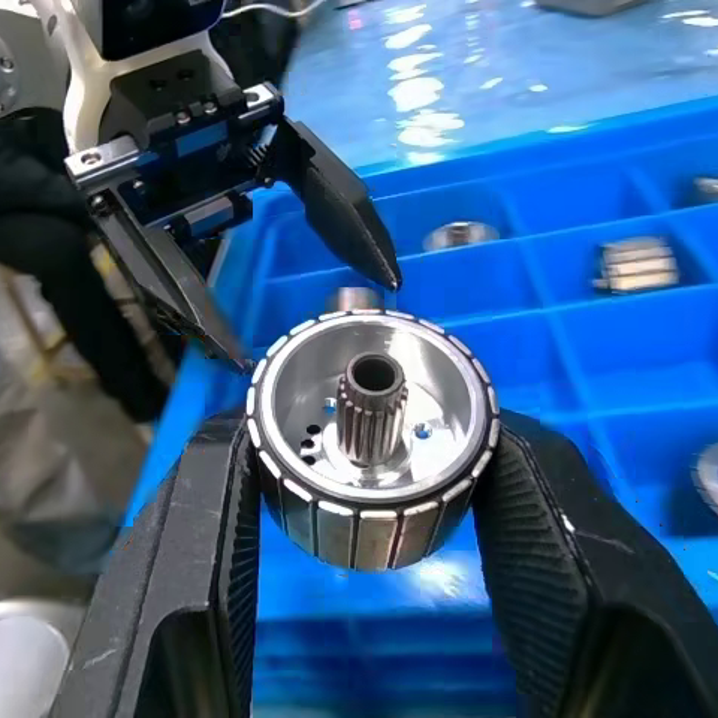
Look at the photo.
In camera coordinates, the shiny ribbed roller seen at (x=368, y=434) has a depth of 8 centimetres.
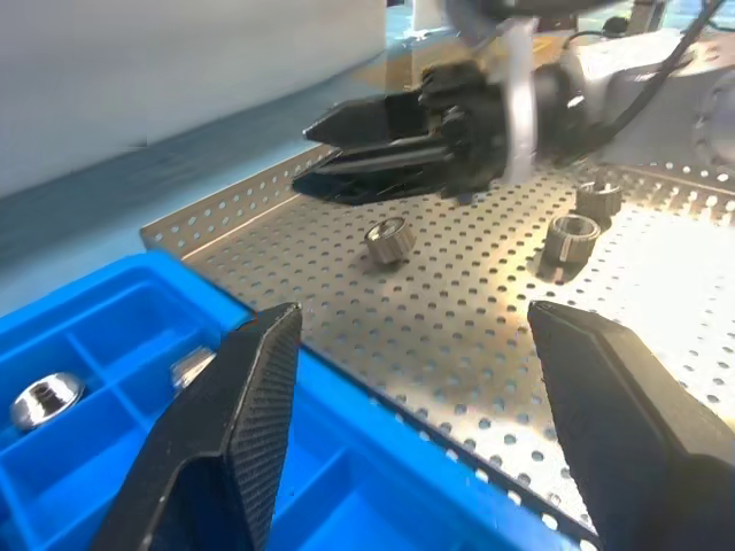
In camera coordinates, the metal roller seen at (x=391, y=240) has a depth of 34 centimetres.
